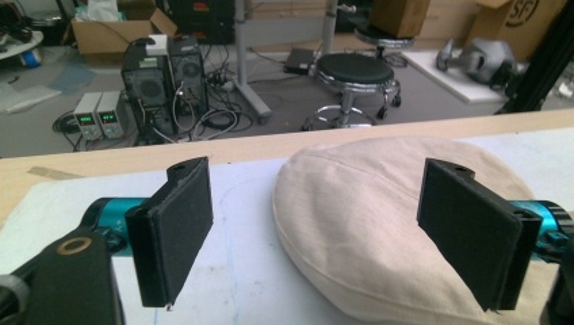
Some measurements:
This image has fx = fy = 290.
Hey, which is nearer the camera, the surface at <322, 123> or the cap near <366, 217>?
cap near <366, 217>
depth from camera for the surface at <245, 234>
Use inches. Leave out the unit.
9.9
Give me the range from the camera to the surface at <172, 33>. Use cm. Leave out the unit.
221.9
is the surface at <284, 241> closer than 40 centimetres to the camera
yes
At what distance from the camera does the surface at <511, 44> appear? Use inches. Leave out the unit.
95.3
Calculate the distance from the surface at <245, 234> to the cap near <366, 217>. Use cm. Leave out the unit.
10.8
